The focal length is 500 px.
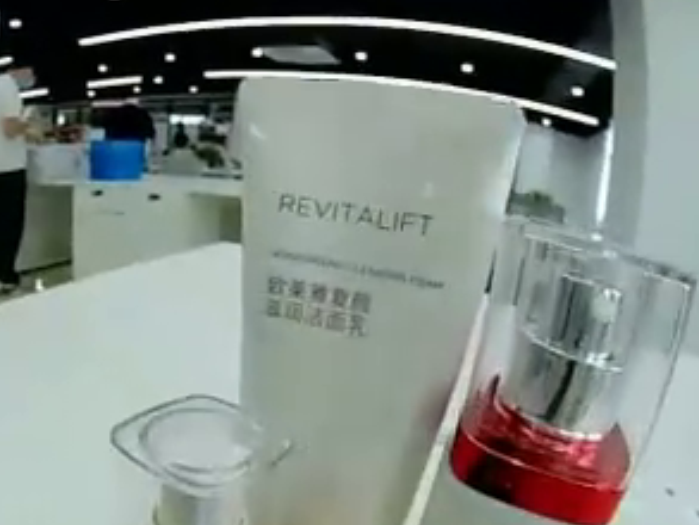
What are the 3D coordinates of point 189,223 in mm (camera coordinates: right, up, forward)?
(-845, 226, 2632)

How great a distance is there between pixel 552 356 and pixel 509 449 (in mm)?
18

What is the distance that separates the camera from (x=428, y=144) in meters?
0.095

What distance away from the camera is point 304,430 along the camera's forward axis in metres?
0.102

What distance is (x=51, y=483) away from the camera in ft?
0.693

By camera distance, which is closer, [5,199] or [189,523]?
[189,523]

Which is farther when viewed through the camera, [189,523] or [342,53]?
[342,53]

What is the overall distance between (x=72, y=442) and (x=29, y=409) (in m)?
0.055

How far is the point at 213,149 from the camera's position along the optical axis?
5.239m

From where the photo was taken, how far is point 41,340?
0.395m

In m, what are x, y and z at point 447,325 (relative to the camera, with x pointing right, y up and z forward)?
(0.019, -0.011, 0.095)

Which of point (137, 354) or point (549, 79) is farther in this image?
point (549, 79)

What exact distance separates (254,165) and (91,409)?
0.272 metres

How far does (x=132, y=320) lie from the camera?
1.565 ft

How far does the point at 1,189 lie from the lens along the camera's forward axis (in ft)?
9.031

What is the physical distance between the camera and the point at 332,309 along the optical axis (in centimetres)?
9.9

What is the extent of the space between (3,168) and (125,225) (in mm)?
1056

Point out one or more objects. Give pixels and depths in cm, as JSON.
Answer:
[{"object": "red collar", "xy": [533, 468], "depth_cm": 8.0}, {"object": "white REVITALIFT tube", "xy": [366, 361], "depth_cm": 9.8}]
